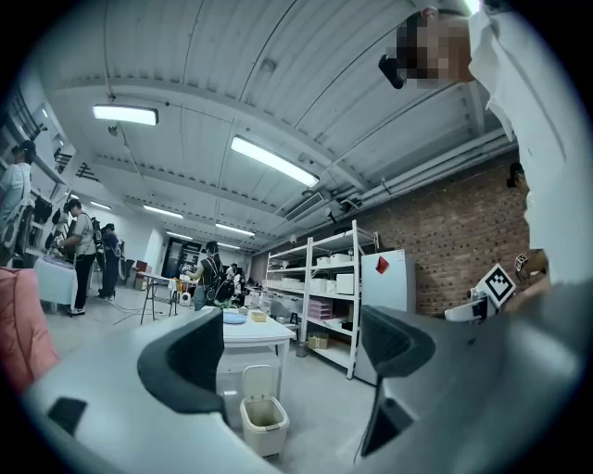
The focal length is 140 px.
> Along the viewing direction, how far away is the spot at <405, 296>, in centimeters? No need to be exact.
110
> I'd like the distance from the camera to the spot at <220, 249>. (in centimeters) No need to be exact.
485
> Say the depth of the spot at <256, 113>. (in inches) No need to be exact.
48
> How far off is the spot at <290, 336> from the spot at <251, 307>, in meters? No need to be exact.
3.28
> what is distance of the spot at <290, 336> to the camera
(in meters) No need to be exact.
0.84
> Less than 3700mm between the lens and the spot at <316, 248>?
yes
